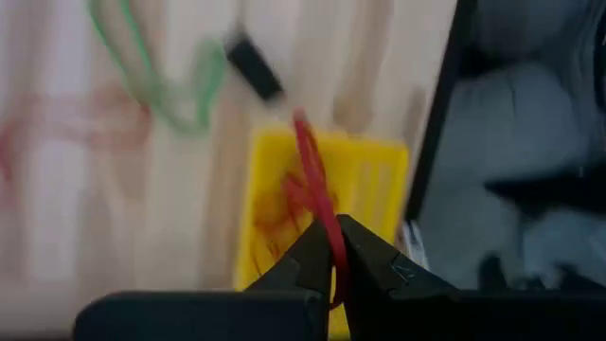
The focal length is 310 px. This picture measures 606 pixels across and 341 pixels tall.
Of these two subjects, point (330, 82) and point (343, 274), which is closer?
point (343, 274)

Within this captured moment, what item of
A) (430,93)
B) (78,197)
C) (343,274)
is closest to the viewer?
(343,274)

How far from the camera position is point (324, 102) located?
253 mm

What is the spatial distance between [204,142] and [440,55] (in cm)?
22.0

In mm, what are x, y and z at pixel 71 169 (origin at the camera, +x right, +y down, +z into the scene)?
(-162, -3, 209)

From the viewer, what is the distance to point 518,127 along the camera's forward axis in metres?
0.487

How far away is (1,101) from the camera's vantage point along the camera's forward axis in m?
0.189

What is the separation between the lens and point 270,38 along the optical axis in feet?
0.749

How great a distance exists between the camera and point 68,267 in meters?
0.224

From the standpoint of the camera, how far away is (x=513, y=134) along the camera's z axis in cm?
48.7

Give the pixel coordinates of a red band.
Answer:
(315, 189)

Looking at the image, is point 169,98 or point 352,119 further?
point 352,119

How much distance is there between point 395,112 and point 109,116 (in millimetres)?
226

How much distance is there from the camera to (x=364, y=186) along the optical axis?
26.2cm

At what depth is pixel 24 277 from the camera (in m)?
0.217

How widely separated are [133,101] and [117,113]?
0.013m

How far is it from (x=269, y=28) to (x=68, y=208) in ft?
0.635

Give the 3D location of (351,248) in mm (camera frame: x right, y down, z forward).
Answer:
(12, 20, 80)
